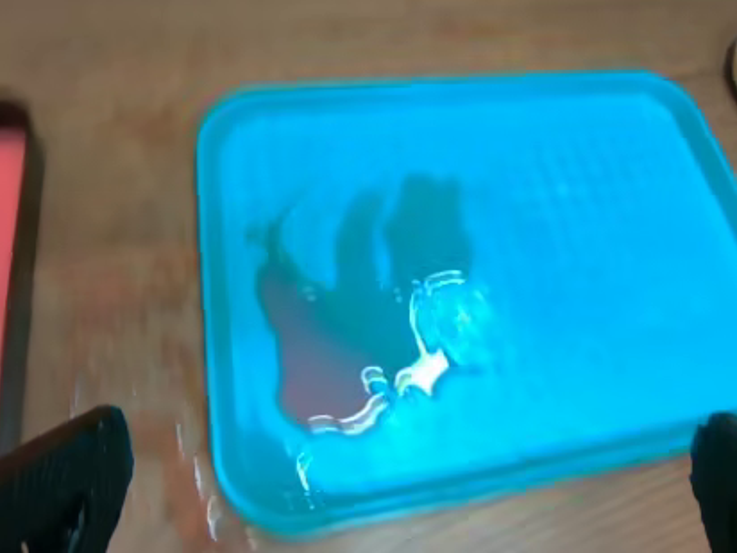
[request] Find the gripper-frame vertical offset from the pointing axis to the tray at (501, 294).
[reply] 5.6 in down
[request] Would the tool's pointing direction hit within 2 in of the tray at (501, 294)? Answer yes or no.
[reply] No
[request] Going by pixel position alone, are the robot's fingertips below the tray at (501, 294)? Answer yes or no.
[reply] Yes
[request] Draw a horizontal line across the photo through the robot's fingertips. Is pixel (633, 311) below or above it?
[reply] Above
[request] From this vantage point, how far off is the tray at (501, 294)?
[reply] 15.8 in
